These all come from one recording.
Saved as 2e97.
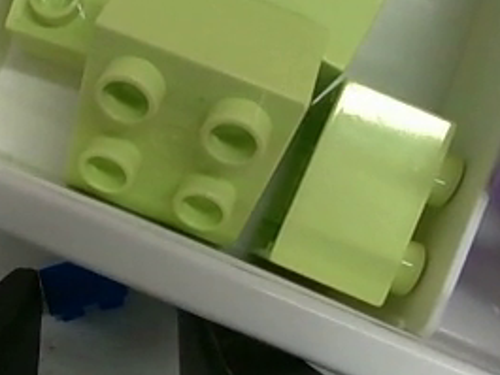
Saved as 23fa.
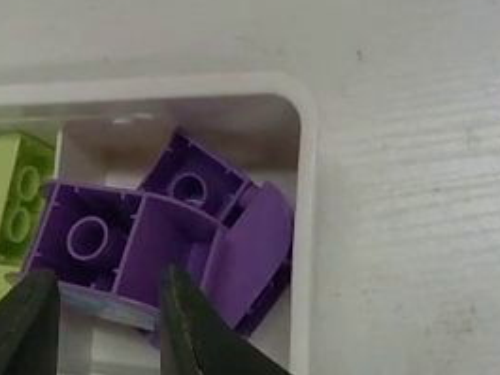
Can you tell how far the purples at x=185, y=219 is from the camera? 210 mm
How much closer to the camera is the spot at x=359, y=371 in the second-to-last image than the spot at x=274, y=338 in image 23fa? 164 mm
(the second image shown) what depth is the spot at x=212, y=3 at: 289 mm
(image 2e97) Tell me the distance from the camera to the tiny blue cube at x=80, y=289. 144 mm
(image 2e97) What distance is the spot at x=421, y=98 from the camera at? 155 mm
